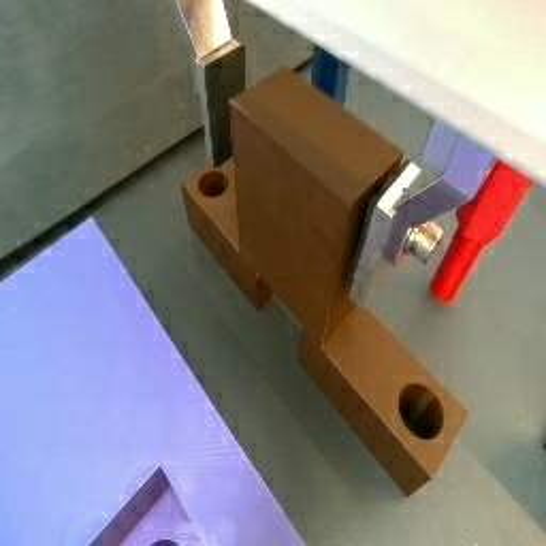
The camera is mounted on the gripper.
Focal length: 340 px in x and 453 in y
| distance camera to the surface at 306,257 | 0.135 metres |
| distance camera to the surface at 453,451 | 0.165 metres |
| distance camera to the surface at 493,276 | 0.214 metres |
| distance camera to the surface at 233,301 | 0.206 metres |
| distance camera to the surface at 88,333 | 0.135 metres |
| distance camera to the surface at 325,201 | 0.111 metres |
